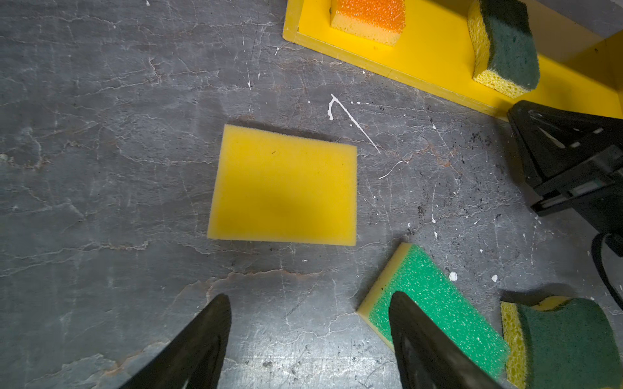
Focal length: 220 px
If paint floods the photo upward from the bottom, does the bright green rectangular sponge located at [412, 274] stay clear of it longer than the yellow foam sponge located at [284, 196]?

No.

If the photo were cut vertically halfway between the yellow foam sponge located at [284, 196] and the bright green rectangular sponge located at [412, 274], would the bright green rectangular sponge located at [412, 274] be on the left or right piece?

Right.

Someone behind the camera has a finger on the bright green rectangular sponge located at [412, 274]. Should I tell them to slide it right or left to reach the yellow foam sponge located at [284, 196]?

Left.

